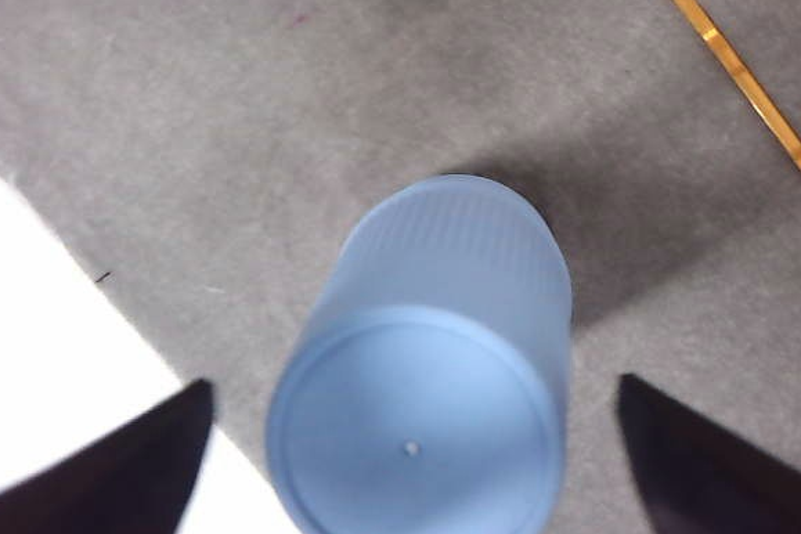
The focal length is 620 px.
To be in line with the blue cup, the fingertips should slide 0.1cm to the left.
